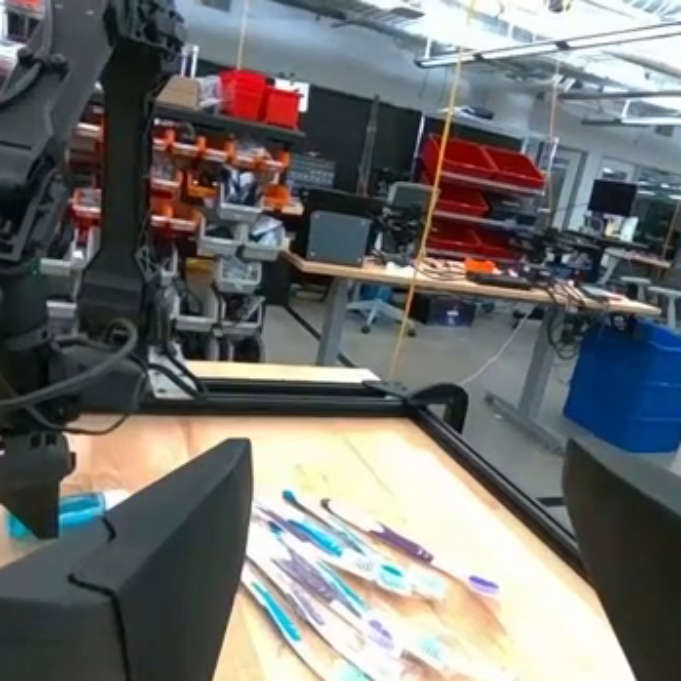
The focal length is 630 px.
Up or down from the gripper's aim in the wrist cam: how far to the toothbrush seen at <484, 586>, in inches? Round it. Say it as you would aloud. twelve inches down
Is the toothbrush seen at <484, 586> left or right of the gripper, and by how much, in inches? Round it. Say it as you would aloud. four inches right
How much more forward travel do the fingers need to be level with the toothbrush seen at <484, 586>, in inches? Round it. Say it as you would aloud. twelve inches
